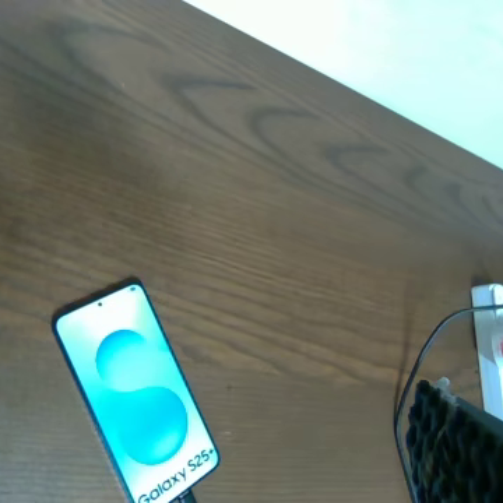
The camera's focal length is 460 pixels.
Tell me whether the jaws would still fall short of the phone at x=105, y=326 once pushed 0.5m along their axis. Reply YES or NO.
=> NO
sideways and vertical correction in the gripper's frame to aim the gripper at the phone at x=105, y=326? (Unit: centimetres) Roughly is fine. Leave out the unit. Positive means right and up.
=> -7, -12
